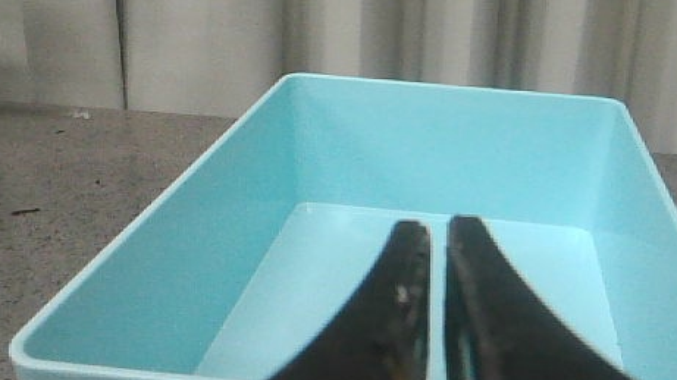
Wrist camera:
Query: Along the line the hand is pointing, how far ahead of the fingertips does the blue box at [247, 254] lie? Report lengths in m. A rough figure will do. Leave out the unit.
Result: 0.28
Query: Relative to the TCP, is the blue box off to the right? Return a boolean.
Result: False
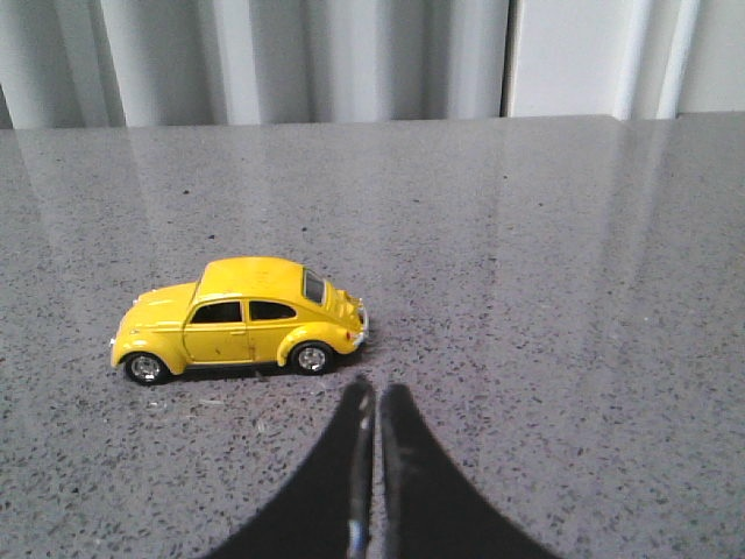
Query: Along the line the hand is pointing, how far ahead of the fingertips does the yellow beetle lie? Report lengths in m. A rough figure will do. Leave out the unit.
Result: 0.12
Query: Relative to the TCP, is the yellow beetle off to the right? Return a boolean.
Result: False
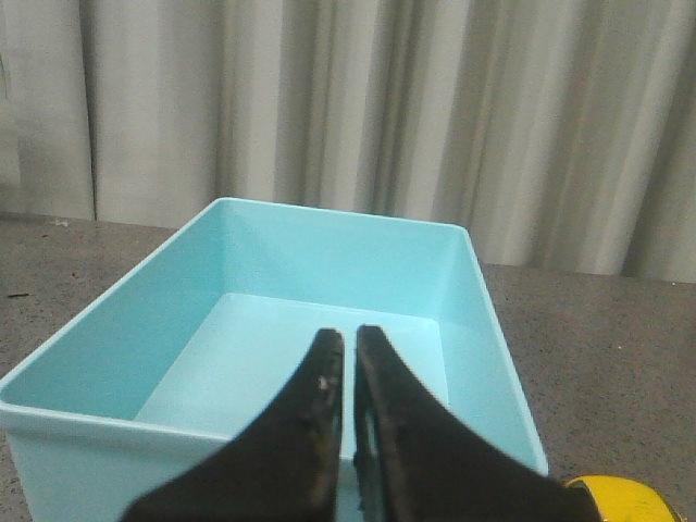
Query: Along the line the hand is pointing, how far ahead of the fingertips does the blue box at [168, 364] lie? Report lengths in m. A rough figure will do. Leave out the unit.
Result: 0.25
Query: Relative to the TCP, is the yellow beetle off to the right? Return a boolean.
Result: True
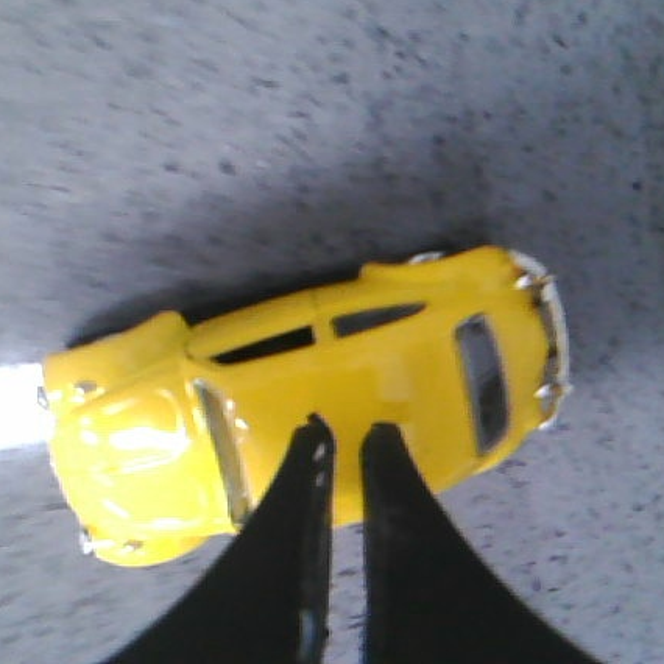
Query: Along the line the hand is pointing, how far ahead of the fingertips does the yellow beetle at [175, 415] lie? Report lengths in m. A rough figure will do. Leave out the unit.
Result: 0.02
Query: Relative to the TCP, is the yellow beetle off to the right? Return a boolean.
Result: False
